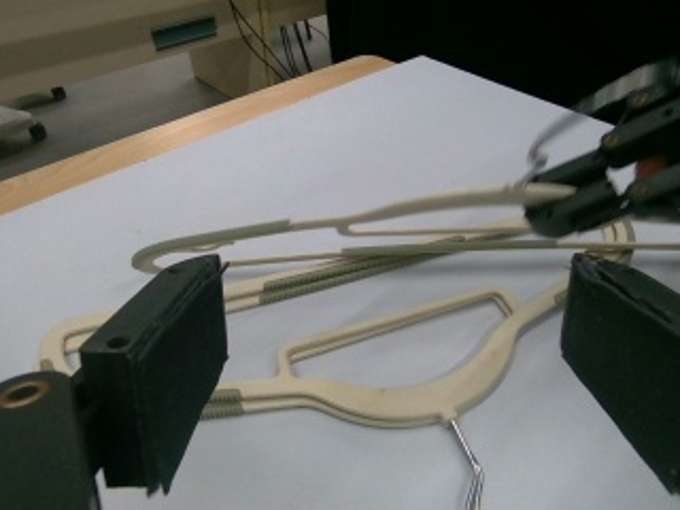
Query: Check which of the surface at x=372, y=372 and the surface at x=107, y=137 is farther from the camera. Tell me briefly.
Result: Farther: the surface at x=107, y=137
Query: How far does the surface at x=602, y=173 sit from the surface at x=205, y=62? Tell me briefly.
Result: Close to 2.012 m.
Query: How far do you reckon the surface at x=35, y=307 is from the surface at x=372, y=372? Tell me briefly.
Result: 0.227 m or so.
